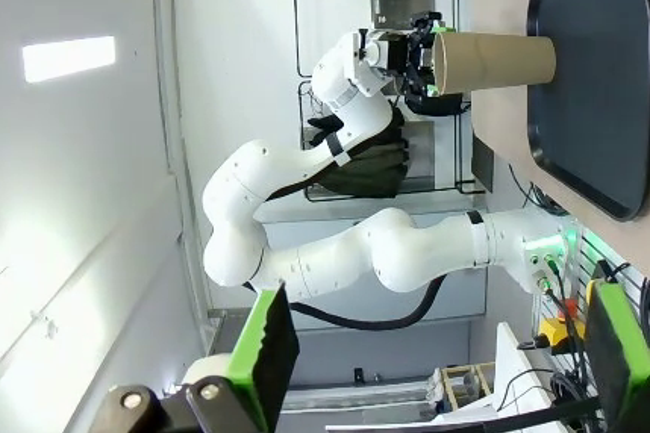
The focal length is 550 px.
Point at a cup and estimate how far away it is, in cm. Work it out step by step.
Position in the image: (471, 61)
Opposite edges: (491, 33), (497, 87)
Apparent span = sqrt((497 - 491)^2 + (87 - 33)^2) = 54 px
Physical span ≈ 7.1 cm
Distance from the camera = focal length * physical span / apparent span = 550 * 7.1 / 54 = 72.3 cm
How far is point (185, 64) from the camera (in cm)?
429.5
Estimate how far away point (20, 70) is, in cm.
215.8
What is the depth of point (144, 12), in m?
3.63
